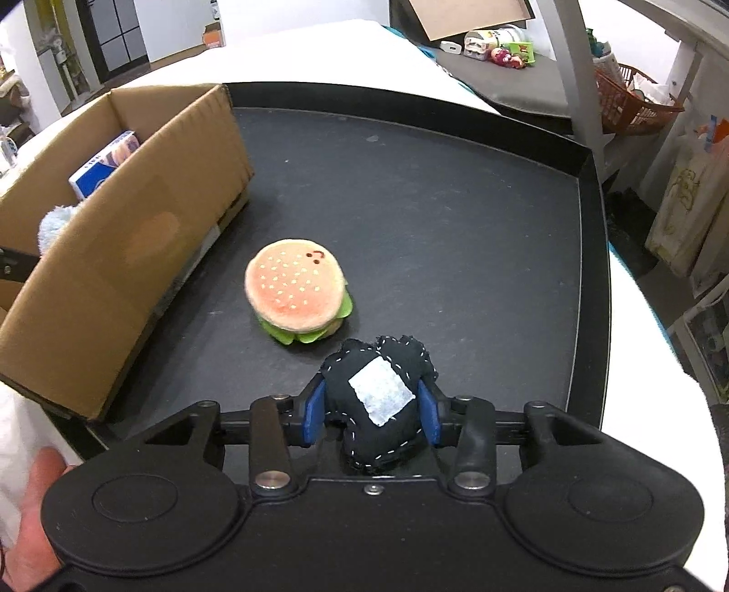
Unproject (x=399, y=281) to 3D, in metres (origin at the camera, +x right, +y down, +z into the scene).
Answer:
(0.015, -0.012, 0.201)

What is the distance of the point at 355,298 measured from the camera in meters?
0.195

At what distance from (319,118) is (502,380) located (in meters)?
0.290

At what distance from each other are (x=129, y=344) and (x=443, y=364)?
171mm

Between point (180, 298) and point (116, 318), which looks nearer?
point (116, 318)

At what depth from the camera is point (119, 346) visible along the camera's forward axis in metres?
0.140

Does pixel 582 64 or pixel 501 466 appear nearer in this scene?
pixel 501 466

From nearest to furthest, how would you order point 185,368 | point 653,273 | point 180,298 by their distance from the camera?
1. point 185,368
2. point 180,298
3. point 653,273

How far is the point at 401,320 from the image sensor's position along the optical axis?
7.38 inches

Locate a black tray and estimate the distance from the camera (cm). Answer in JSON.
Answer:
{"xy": [455, 218], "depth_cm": 22.7}

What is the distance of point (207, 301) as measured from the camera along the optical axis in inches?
7.66

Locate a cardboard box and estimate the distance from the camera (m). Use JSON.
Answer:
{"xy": [114, 255], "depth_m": 0.126}

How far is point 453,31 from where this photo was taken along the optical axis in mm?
546

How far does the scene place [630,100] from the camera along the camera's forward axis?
31.9 cm

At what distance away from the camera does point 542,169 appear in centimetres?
26.0

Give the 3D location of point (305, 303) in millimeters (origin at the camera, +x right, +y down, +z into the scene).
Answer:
(-33, 1, 161)

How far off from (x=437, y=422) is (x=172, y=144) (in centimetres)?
17.9

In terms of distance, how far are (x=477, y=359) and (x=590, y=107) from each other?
0.454m

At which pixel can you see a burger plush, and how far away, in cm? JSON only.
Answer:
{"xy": [294, 289], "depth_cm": 16.3}

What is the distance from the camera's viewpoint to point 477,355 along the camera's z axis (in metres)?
0.176
